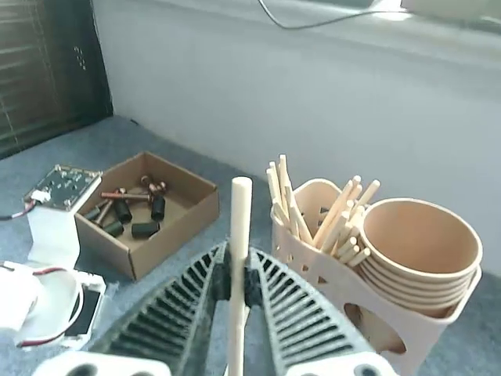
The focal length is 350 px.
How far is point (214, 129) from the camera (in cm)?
62.0
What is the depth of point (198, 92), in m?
0.601
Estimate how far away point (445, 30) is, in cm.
32.9
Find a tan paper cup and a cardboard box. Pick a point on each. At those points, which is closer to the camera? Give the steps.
Tan paper cup: at (416, 238), depth ≈ 26.7 cm
Cardboard box: at (192, 197), depth ≈ 52.5 cm
Comparison: 26.7 < 52.5
Closer: tan paper cup
